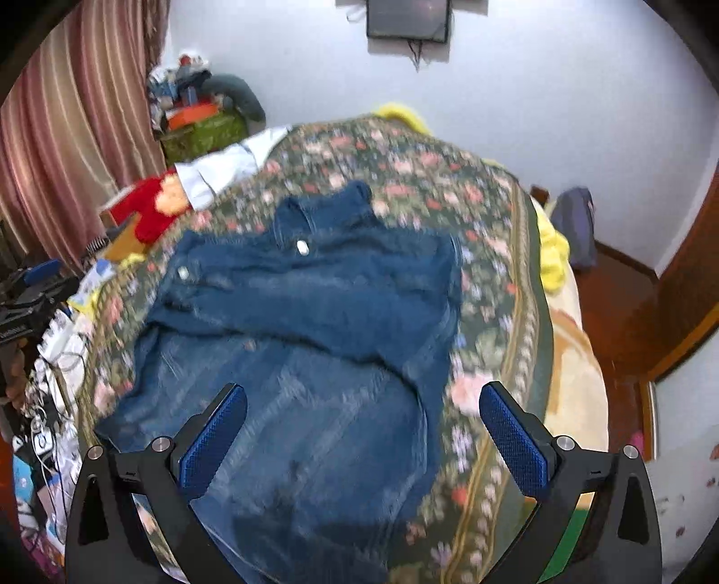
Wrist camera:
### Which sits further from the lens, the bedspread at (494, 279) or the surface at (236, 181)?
the surface at (236, 181)

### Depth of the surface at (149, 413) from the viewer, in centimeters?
26.4 centimeters

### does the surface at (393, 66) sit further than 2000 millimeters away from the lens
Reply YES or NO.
NO

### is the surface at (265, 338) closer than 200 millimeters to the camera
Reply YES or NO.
NO

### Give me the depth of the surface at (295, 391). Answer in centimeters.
26.8 centimeters

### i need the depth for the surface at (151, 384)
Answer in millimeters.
304 millimeters

